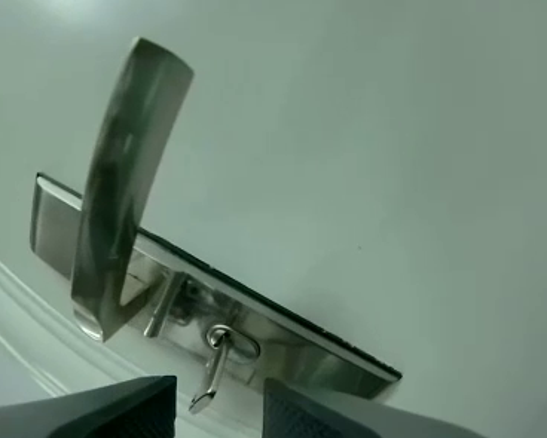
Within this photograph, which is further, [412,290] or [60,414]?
[412,290]

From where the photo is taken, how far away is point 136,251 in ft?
0.388

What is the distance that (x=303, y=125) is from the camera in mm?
118

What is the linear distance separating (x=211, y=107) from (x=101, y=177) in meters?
0.076

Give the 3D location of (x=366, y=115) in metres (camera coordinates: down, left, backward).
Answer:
(-0.054, -0.048, -0.116)

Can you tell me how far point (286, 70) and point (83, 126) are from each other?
0.129 meters

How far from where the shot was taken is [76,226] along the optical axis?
0.117 meters

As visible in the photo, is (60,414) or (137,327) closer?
(60,414)

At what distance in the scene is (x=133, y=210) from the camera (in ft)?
0.228

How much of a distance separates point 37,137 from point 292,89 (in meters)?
0.186

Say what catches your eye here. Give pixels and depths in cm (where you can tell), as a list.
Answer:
- steel lock plate [333, 354]: 13.4 cm
- key [211, 365]
- lever handle [116, 198]: 6.3 cm
- white door [409, 88]

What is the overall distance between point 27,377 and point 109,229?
398 millimetres

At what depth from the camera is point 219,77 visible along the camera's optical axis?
0.113 meters

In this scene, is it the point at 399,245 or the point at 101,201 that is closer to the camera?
the point at 101,201

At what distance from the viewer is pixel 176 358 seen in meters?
0.141

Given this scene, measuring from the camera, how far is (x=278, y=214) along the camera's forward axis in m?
0.126

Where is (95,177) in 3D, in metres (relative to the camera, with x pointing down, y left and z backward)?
(-0.016, 0.055, -0.059)

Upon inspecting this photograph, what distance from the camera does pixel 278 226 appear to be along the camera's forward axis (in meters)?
0.127
